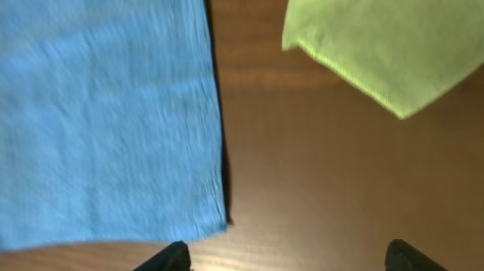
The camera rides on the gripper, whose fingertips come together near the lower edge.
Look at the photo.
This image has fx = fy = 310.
[request] How far is the cloth located at (x=103, y=127) laterally from where the fingertips are? (Unit: inches)
[reply] left by 7.3 inches
[request] In the approach direction, what's the distance between the fingertips and the cloth located at (x=103, y=127)? (Unit: inches)
[reply] 8.6 inches
